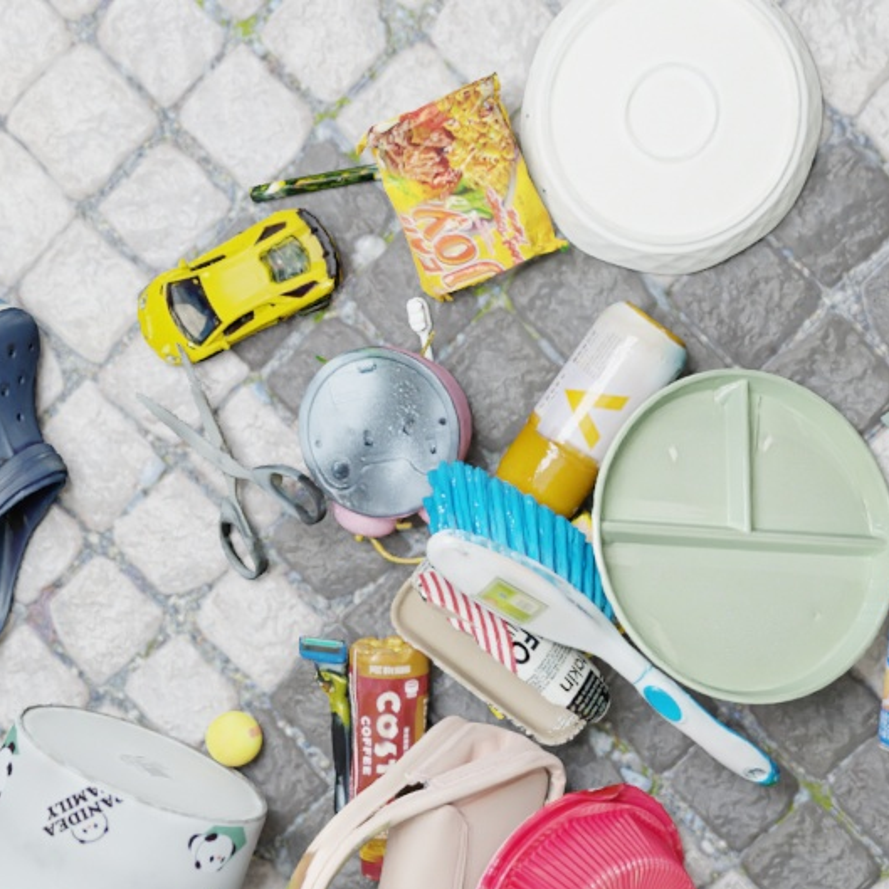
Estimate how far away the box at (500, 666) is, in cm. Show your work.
Edge pixels: (399, 589), (598, 720)
Actual size parallel to the image plane ≈ 16.5 cm
Size in the image = √((598 - 399)² + (720 - 589)²) = 238 px
Focal length ≈ 1540 px
Distance = focal length · actual size / size in the image = 1540 · 16.5 / 238 = 106.8 cm
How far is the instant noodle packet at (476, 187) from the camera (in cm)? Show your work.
Edge pixels: (426, 103), (499, 274)
Actual size parallel to the image plane ≈ 12.6 cm
Size in the image = √((499 - 426)² + (274 - 103)²) = 186 px
Distance = focal length · actual size / size in the image = 1540 · 12.6 / 186 = 104.3 cm
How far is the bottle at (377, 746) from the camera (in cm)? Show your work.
Edge pixels: (378, 637), (378, 878)
Actual size parallel to the image plane ≈ 17.5 cm
Size in the image = 878 - 637 = 241 px
Distance = focal length · actual size / size in the image = 1540 · 17.5 / 241 = 111.8 cm
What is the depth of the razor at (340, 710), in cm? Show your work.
Edge pixels: (305, 637), (344, 805)
Actual size parallel to the image plane ≈ 12.8 cm
Size in the image = √((344 - 305)² + (805 - 637)²) = 172 px
Distance = focal length · actual size / size in the image = 1540 · 12.8 / 172 = 114.6 cm
